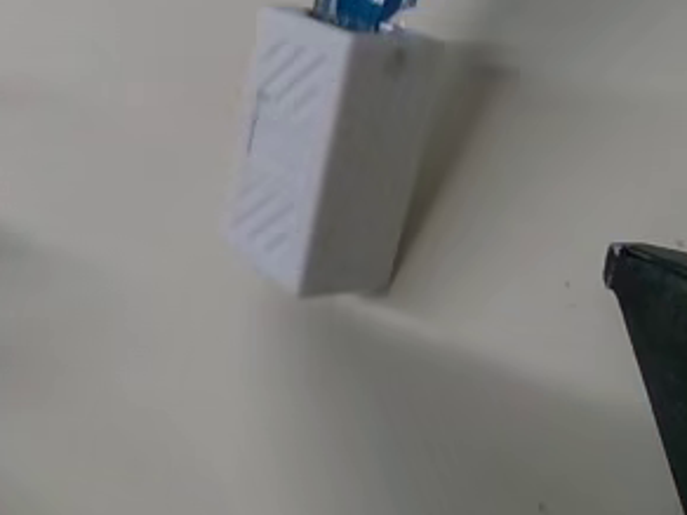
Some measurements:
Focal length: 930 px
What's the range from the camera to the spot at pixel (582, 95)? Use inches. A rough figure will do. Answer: It's roughly 5in from the lens.
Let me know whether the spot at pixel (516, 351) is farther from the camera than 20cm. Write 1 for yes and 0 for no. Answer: 0
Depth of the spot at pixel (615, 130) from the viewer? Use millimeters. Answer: The spot at pixel (615, 130) sits about 124mm away.
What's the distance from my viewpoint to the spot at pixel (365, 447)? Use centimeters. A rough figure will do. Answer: It's 13cm away.
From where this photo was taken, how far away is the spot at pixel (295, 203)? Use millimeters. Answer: I'd estimate 129mm.
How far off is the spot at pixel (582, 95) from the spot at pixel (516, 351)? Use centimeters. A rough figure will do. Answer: My estimate is 4cm.
